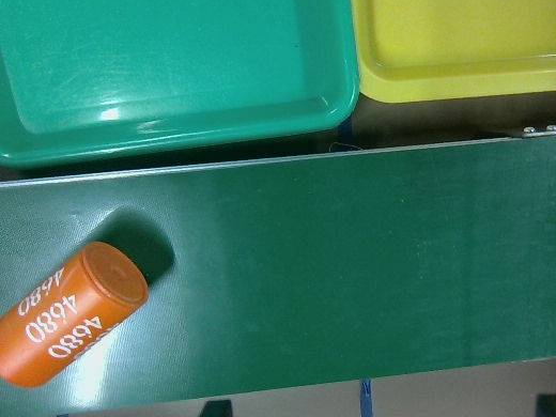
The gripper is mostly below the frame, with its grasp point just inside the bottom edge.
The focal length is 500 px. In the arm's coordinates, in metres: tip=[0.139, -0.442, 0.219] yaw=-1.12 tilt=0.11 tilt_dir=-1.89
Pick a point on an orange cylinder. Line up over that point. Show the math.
Orange cylinder: at (98, 288)
Spot straight below the gripper: (343, 274)
Gap right in the image ≈ -0.133 m
Gap up in the image ≈ 0.010 m (measured parallel to the ground, though from here the point appears below the landing spot)
Image right, in the arm's axes = (cos(yaw), sin(yaw)) = (cos(-1.12), sin(-1.12)) = (0.436, -0.900)
Image up, in the arm's axes = (-sin(yaw), cos(yaw)) = (0.900, 0.436)
Move = gap right * image right + gap up * image up = -0.133 * (0.436, -0.900) + 0.010 * (0.900, 0.436) = (-0.049, 0.124) m
Target = tip + move = (0.139, -0.442) + (-0.049, 0.124) = (0.090, -0.318) m
Distance to move = sqrt((-0.049)^2 + 0.124^2) = 0.133 m
Lined up before moving (within 0.02 m)? 0.133 >= 0.02, so no
